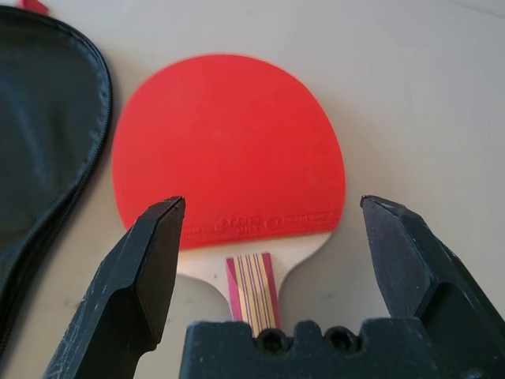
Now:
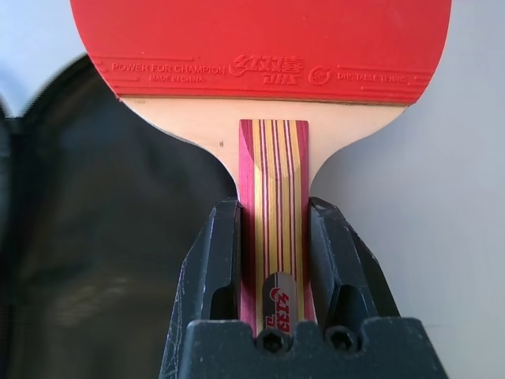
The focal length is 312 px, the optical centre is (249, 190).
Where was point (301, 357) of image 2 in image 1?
on the gripper
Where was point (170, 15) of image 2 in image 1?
out of view
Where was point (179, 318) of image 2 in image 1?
on the gripper
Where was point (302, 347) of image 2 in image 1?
on the gripper
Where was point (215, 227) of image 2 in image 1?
on the gripper
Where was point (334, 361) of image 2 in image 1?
on the gripper
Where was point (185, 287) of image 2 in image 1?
on the gripper
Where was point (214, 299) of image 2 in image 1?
on the gripper
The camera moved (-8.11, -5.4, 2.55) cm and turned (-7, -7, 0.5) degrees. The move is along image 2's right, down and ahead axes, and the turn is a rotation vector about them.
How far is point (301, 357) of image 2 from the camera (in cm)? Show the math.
In image 1: it moves with the camera, so can't triangulate
Estimated depth ≈ 5.7 cm
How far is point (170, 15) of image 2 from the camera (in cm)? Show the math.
In image 1: out of view, so can't triangulate
Estimated depth ≈ 10.7 cm
